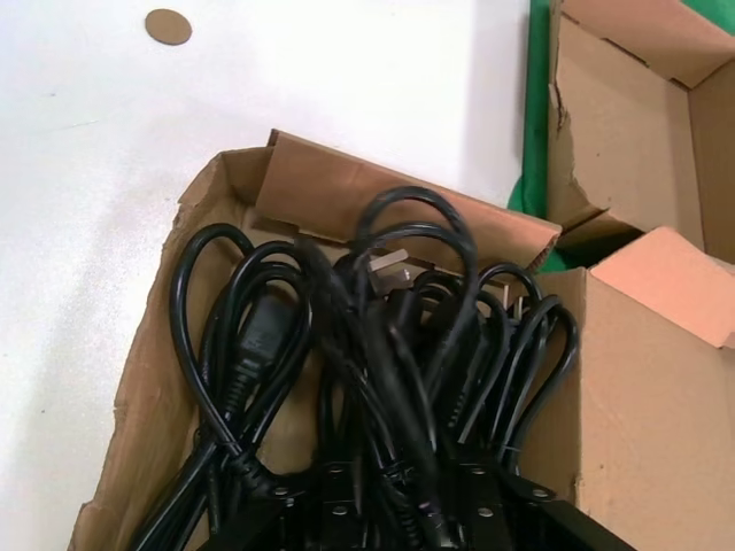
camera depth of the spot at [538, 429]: 25.8cm
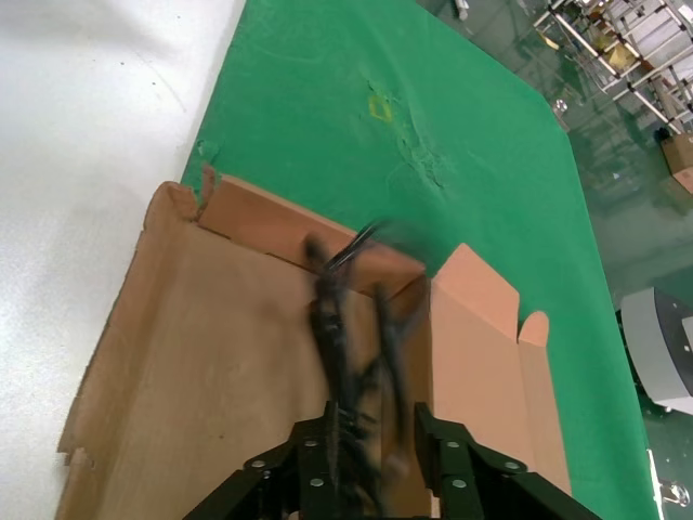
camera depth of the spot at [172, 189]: 26.5cm
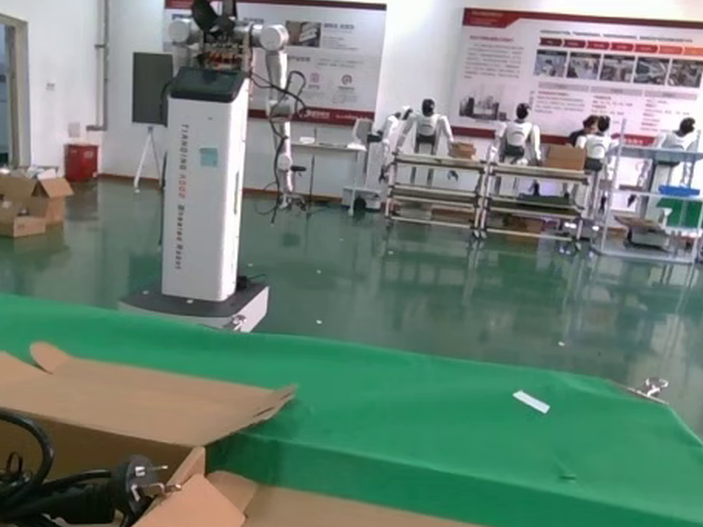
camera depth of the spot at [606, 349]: 332.3cm
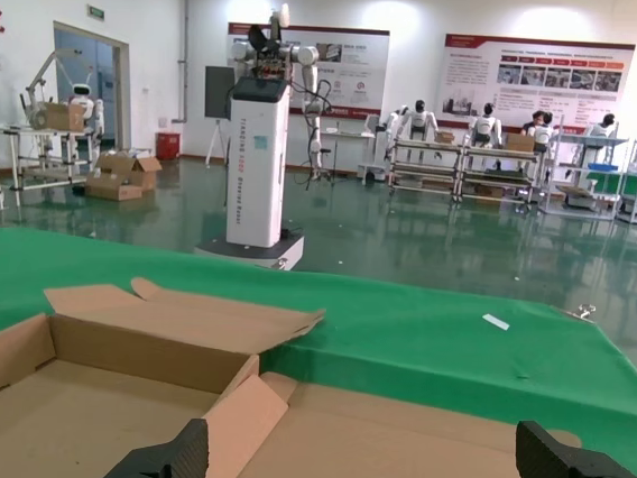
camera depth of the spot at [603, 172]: 528.4cm
